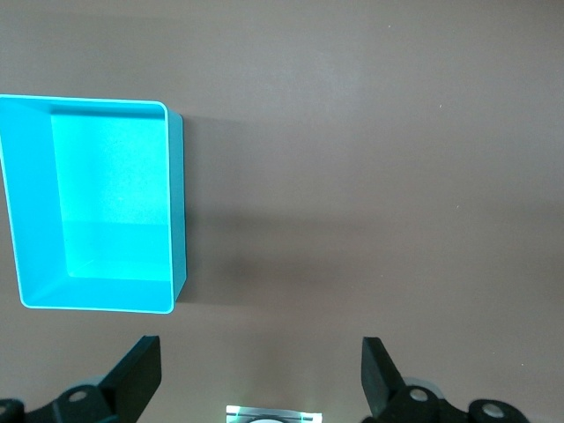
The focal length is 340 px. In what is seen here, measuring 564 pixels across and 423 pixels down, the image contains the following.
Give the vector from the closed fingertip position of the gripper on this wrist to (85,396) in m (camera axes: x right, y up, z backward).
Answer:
(-0.050, 0.007, 0.061)

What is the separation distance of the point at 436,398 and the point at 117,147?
60.4 cm

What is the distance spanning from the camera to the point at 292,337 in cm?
66.1

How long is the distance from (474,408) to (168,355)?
678mm

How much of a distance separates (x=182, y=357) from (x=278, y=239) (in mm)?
311

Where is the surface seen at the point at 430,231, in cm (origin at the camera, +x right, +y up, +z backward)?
(26.1, -2.9, -61.0)

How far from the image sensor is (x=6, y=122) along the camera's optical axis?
481 mm

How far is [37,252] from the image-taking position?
55.4 centimetres

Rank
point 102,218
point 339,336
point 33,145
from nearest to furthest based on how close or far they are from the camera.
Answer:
point 33,145 → point 102,218 → point 339,336

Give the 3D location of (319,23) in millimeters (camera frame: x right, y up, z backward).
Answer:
(54, 301, -533)

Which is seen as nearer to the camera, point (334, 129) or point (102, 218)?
point (334, 129)

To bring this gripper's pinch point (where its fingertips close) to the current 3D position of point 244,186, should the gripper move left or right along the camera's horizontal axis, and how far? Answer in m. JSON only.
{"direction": "left", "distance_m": 0.059}

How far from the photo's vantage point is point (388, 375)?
117 mm

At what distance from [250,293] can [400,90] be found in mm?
439

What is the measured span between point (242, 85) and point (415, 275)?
1.489 ft

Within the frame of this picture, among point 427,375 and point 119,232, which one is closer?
point 119,232

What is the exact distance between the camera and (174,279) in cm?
54.4

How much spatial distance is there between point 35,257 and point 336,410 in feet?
2.06

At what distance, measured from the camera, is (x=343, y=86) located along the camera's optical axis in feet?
1.82

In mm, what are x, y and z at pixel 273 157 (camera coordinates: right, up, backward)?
(-19, 99, -581)

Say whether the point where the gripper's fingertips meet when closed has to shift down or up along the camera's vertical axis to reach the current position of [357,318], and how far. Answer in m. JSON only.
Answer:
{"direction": "down", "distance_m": 0.135}

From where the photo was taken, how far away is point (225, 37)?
1.766 feet

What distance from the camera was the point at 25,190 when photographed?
1.714 ft

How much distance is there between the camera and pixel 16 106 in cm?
49.4

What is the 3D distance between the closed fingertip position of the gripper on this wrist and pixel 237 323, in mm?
518

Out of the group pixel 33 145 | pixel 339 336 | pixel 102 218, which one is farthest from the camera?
pixel 339 336

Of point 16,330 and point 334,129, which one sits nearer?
point 334,129
